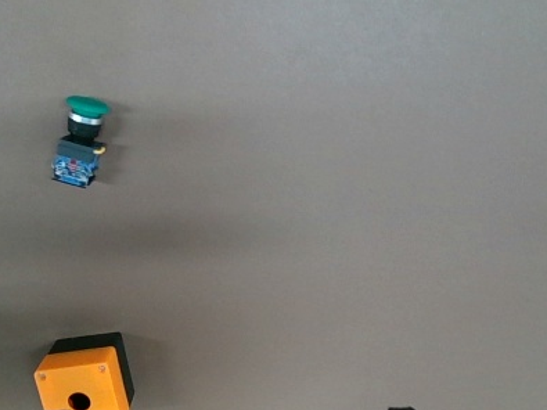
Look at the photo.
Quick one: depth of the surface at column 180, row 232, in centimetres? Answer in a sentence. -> In camera coordinates, the surface at column 180, row 232 has a depth of 53.5 cm.
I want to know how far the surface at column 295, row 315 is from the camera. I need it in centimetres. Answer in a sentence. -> The surface at column 295, row 315 lies at roughly 56.4 cm from the camera.
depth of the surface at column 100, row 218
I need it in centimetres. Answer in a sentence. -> The camera sees the surface at column 100, row 218 at a depth of 52.7 cm.
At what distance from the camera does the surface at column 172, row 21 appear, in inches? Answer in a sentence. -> From the viewpoint of this photo, the surface at column 172, row 21 is 19.1 in away.
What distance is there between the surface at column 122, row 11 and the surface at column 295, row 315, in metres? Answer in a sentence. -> Taking depth into account, the surface at column 122, row 11 and the surface at column 295, row 315 are 0.340 m apart.
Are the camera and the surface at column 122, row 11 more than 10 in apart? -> Yes
